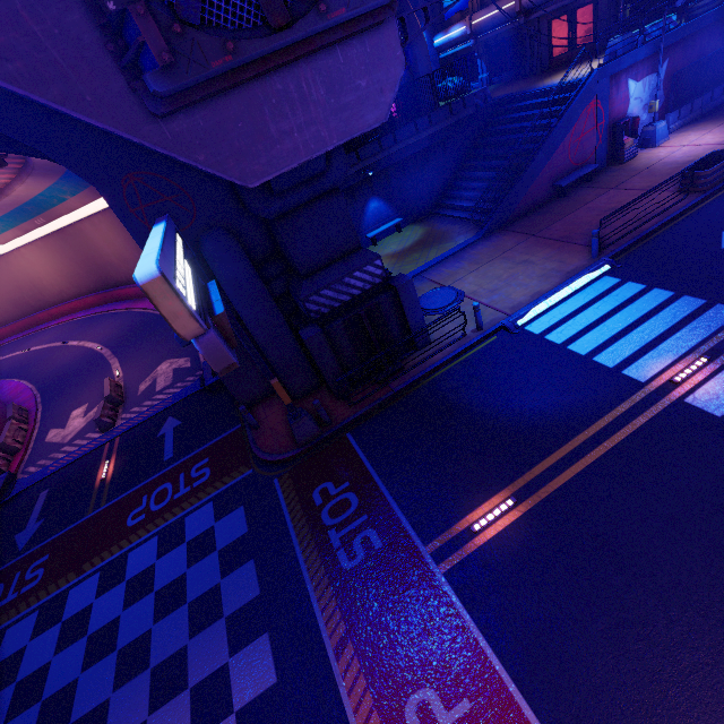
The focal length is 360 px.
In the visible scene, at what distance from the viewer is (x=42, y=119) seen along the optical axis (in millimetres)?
8867

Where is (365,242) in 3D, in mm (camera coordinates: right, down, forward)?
(249, -7500, 22750)

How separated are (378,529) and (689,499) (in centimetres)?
629

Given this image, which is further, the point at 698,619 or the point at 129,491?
the point at 129,491

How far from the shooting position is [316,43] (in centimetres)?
576

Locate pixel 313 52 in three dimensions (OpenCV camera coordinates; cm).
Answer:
(-82, -527, 616)

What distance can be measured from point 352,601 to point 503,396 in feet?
21.4

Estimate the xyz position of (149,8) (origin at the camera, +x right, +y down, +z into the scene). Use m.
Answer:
(-2.75, -4.59, 4.70)

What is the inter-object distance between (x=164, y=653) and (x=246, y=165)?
1061 cm

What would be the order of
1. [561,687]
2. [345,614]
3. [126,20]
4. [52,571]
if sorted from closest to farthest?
[126,20]
[561,687]
[345,614]
[52,571]

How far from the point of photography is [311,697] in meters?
6.66

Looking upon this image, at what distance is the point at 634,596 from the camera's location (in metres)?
6.16

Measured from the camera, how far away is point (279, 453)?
11594 mm

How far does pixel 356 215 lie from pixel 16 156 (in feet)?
62.2

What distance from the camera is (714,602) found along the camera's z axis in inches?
227

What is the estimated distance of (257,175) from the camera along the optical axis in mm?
6859

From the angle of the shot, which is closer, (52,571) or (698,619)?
(698,619)

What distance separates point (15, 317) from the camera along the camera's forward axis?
138ft

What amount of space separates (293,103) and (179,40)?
6.91ft

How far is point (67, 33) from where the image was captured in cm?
514

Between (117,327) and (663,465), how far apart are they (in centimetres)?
3547

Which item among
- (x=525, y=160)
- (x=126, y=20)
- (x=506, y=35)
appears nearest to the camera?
(x=126, y=20)

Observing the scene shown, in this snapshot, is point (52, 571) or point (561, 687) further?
point (52, 571)
